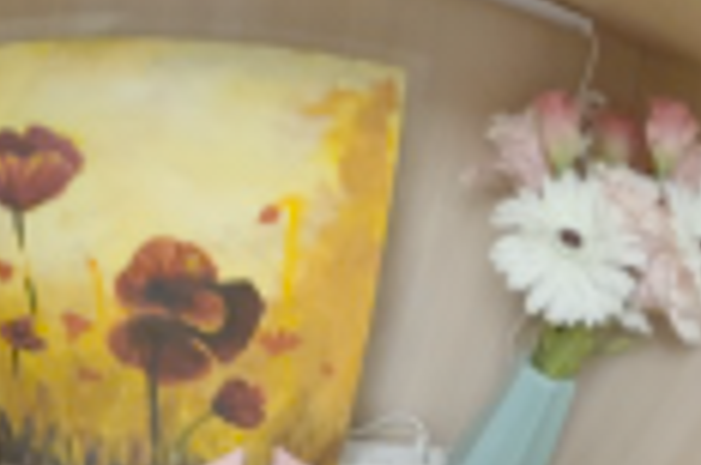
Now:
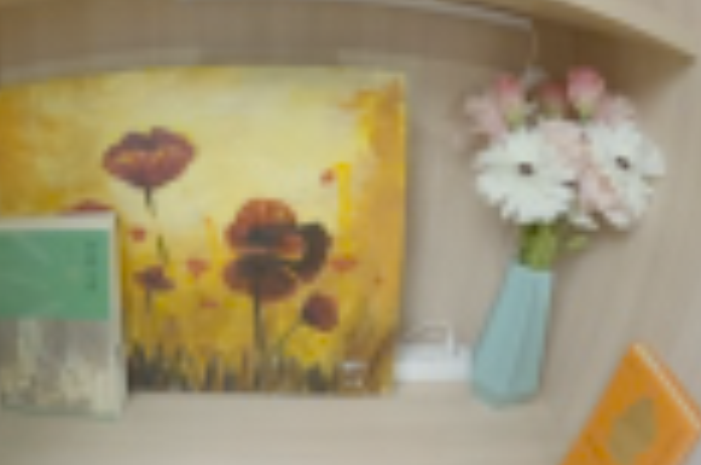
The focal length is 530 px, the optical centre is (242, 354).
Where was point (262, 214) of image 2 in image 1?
[168, 260]
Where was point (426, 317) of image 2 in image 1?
[390, 411]
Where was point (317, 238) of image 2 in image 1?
[244, 302]
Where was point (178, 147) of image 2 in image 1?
[61, 155]
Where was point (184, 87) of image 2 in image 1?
[78, 68]
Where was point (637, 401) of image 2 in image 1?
out of view
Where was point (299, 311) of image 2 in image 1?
[210, 399]
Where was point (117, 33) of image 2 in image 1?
out of view
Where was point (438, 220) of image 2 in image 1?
[425, 286]
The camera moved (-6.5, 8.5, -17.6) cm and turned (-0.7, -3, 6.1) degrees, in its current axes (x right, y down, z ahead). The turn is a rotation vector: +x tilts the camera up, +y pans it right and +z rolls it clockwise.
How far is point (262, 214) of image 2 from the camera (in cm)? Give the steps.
In image 1: (168, 260)
Lens distortion: small
Without the rotation = (168, 260) rotated by (0.7, 3, -6.1) degrees = (186, 261)
Parallax in x = 186 - 262 = -76 px
Pixels from centre = 186 - 242 = -56 px
Depth = (focal length · move right - pixels from centre · move ahead) / parallax = (530 · (-6.5) - (-56) · (-17.6)) / (-76) = (-3445 - 985.6) / (-76) = -4430.6 / (-76) = 58.3 cm
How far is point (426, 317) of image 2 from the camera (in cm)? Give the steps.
In image 1: (390, 411)
Lens distortion: too large to triangulate
Depth ≈ 71.1 cm
